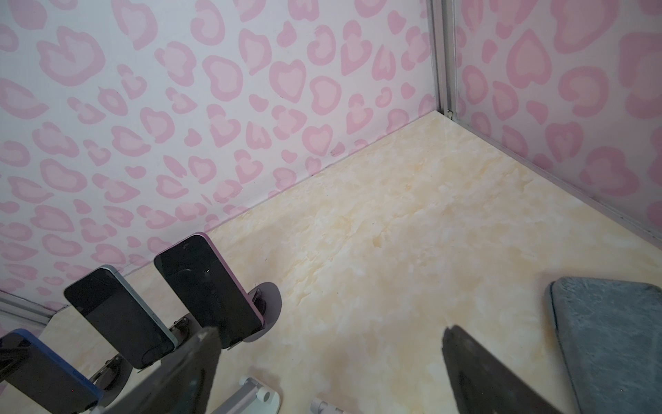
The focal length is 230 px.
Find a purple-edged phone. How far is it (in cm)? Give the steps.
Position in the image: (194, 269)
Opposite edges: (176, 244), (242, 340)
Size in the image = √((242 - 176)² + (340 - 244)²) = 116 px
Real size ≈ 14.5 cm
Distance = focal length × real size / size in the image = 230 × 14.5 / 116 = 28.8 cm
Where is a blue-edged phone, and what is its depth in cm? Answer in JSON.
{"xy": [63, 385], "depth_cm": 32.7}
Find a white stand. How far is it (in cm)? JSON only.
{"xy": [256, 398], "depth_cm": 26.5}
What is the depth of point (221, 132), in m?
0.487
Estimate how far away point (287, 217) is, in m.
0.489
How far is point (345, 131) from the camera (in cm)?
54.0
